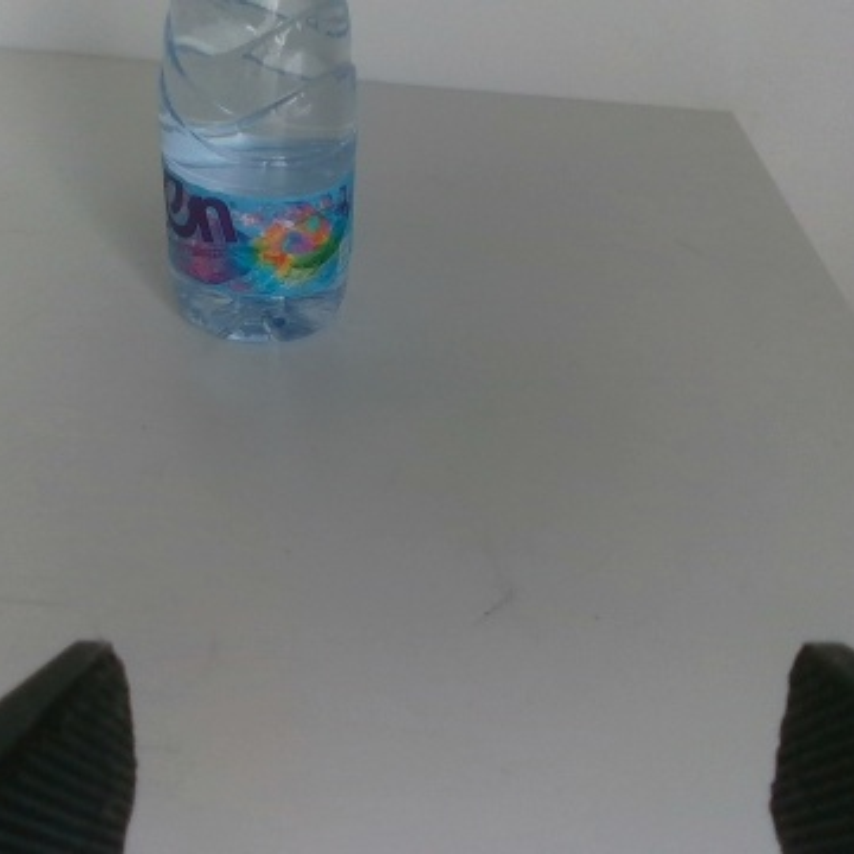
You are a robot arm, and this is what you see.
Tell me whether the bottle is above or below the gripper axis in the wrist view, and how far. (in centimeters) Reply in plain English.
I'd say 2.6 centimetres up.
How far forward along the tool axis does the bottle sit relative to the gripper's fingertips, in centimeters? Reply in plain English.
The bottle: 24.4 centimetres.
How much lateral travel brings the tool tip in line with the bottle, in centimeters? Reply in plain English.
5.3 centimetres to the left, more or less.
